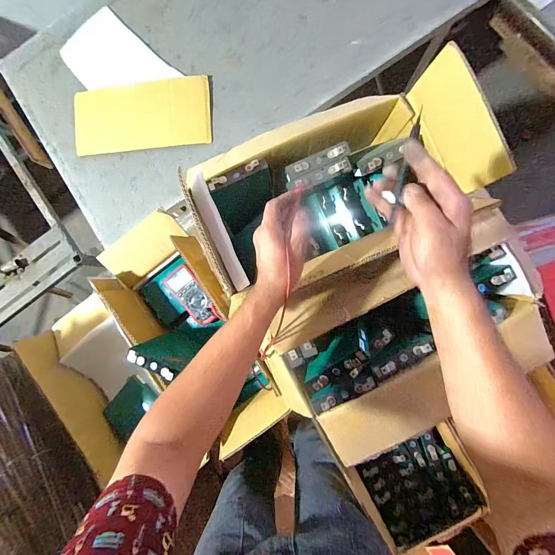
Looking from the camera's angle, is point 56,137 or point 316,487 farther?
point 56,137

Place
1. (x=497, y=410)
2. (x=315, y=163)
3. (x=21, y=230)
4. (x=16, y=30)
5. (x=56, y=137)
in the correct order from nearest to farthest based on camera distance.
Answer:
(x=497, y=410), (x=315, y=163), (x=56, y=137), (x=16, y=30), (x=21, y=230)

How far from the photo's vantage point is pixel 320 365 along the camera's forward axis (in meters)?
0.607

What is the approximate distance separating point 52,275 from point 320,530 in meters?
0.930

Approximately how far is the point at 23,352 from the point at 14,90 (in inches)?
35.44

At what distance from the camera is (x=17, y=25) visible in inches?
47.36

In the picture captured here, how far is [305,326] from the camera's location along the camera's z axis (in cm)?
52.8

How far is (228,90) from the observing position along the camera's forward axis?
2.997 ft

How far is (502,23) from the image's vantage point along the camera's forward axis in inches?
40.58

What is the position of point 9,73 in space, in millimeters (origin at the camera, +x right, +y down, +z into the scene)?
(-935, -710, 955)

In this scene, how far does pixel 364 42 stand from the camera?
920mm

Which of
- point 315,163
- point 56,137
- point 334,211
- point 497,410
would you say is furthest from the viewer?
point 56,137

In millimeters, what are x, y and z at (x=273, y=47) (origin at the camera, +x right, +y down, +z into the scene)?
(-14, -732, 912)

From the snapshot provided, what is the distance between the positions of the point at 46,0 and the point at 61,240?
1173mm

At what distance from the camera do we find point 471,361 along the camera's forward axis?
1.095 ft

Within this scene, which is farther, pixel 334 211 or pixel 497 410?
pixel 334 211

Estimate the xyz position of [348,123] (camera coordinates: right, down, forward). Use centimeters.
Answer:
(15.3, -34.2, 64.7)

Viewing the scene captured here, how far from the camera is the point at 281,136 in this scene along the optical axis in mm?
676

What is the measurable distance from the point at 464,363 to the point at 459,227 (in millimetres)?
151

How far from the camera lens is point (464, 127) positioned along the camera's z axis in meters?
0.514

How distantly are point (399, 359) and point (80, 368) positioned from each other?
0.846 metres

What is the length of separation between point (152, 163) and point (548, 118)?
1439 mm

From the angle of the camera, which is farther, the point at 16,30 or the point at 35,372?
the point at 16,30
